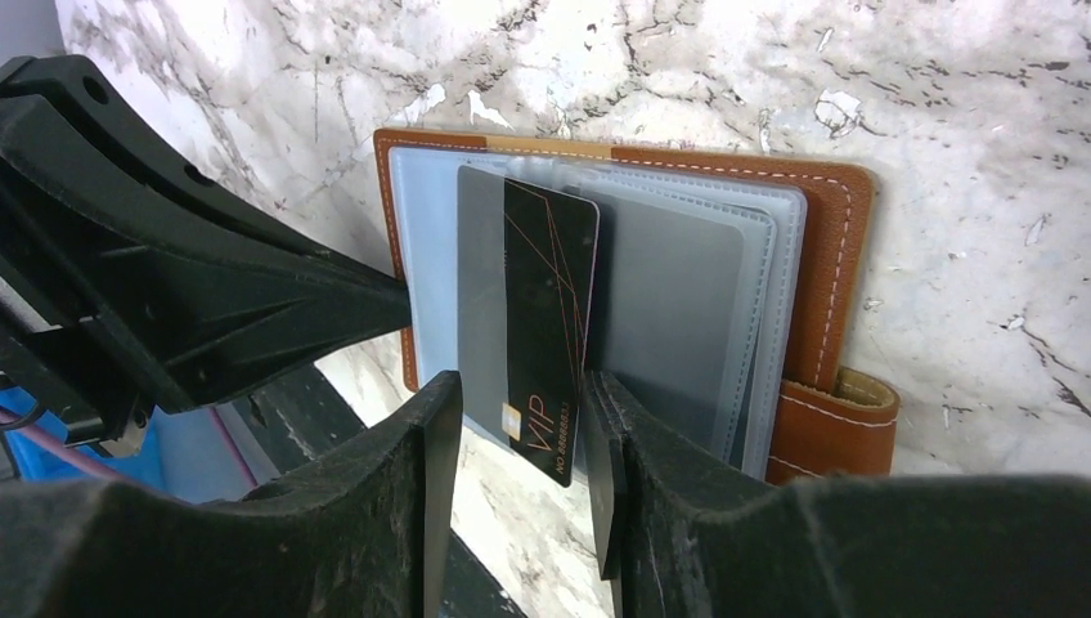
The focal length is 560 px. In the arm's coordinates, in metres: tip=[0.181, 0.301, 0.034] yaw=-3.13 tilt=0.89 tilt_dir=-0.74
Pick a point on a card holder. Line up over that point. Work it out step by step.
Card holder: pixel (835, 404)
Spot straight below the gripper: (549, 369)
Error right in the picture ≈ 0.071 m
Error up in the picture ≈ 0.011 m, ignoring height (the point only appears below the landing spot because of the viewpoint)
Picture right, in the arm's axes = (cos(yaw), sin(yaw)) = (cos(-3.13), sin(-3.13)) = (-1.000, -0.012)
Picture up, in the arm's axes = (-sin(yaw), cos(yaw)) = (0.012, -1.000)
Move = error right * picture right + error up * picture up = 0.071 * (-1.000, -0.012) + 0.011 * (0.012, -1.000) = (-0.071, -0.012) m
Target = tip + move = (0.181, 0.301) + (-0.071, -0.012) = (0.110, 0.289) m
Distance to move = sqrt((-0.071)^2 + (-0.012)^2) = 0.072 m
Already lined up (within 0.02 m)? 0.072 >= 0.02, so no
